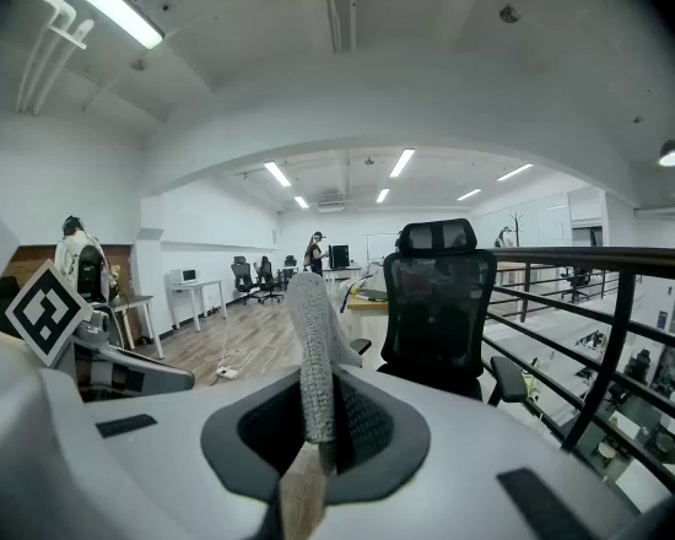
Report the depth value at the cloth at (309, 339). Reply in plain English.
The photo places the cloth at (309, 339) at a depth of 0.10 m.
Tell me how far into the scene pixel (329, 189) sits, measured from the camera. Reply in plain English.
The distance from the camera to pixel (329, 189) is 5.30 m.
Could you tell me how far apart the cloth at (309, 339) and pixel (329, 189) really are? Reply in plain English.
From the cloth at (309, 339) to pixel (329, 189) it is 5.75 m.
Pixel (253, 112) — depth? Reply in plain English.
The distance from the camera to pixel (253, 112) is 1.56 m.
